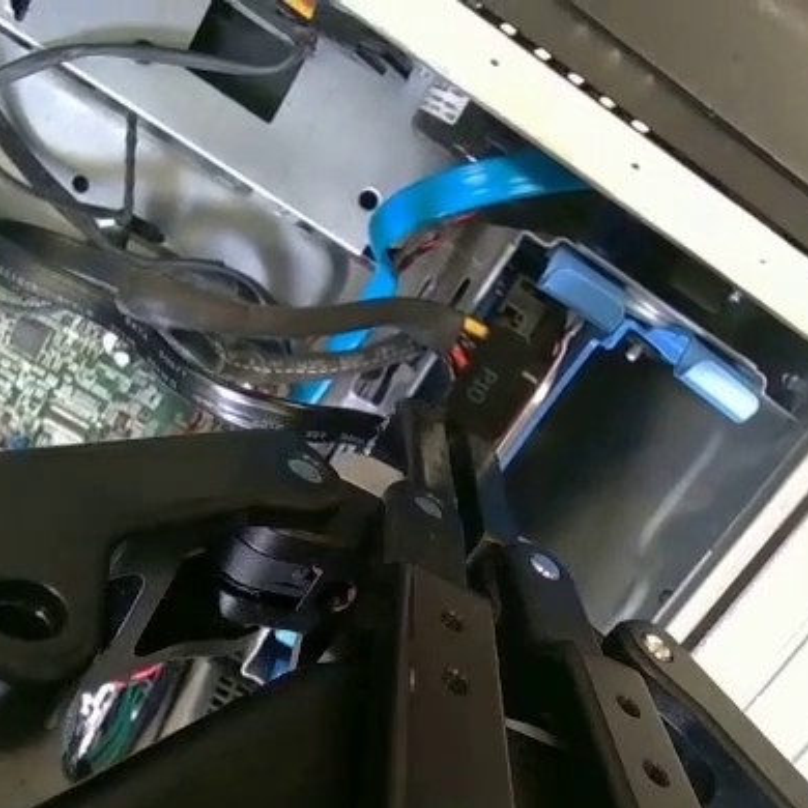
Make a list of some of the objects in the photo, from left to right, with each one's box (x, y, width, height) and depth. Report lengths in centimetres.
- black cable: [155, 257, 127, 50]; 28.4 cm
- blue flat cable: [294, 151, 292, 251]; 14.2 cm

